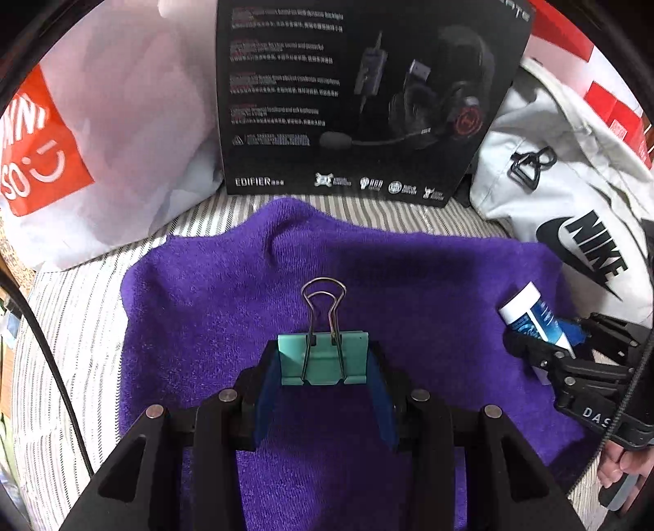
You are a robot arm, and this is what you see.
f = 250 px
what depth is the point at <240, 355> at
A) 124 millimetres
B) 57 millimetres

A

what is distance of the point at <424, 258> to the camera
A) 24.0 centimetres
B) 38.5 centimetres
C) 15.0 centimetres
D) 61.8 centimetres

C

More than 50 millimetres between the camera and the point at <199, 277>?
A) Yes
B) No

A

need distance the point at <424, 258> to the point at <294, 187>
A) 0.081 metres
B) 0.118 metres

B

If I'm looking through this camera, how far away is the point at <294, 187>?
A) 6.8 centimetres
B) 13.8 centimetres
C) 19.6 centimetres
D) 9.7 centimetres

C

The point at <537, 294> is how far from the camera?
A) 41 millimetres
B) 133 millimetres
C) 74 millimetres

B

